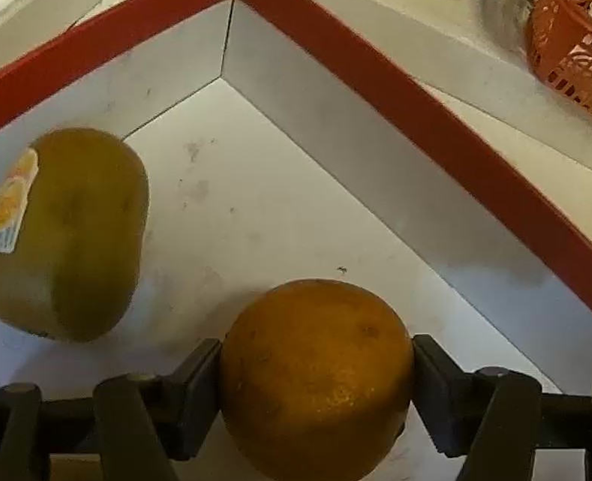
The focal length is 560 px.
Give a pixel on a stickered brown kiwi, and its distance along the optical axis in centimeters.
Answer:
[62,233], 12.4 centimeters

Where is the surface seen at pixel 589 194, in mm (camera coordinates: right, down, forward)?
(181, -26, 309)

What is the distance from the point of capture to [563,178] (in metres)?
0.312

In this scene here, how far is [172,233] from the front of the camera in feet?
0.592

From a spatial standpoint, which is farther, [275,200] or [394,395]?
[275,200]

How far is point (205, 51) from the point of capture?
18.8 centimetres

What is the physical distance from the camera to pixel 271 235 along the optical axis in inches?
7.45

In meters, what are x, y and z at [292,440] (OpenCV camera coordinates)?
(-0.001, 0.043, 0.116)

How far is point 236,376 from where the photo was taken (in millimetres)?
123

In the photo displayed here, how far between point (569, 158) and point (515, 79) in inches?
2.54

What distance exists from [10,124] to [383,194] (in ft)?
0.402

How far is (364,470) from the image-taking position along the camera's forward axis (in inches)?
4.83

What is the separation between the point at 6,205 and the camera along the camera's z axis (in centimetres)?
12.5

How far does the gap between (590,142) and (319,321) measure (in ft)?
0.883

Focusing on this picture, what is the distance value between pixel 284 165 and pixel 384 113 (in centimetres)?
4.8

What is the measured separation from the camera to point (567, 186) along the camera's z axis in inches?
12.15

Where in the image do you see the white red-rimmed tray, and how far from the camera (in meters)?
[434,139], 0.160 meters

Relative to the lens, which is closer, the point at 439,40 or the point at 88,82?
the point at 88,82

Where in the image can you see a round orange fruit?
[314, 380]
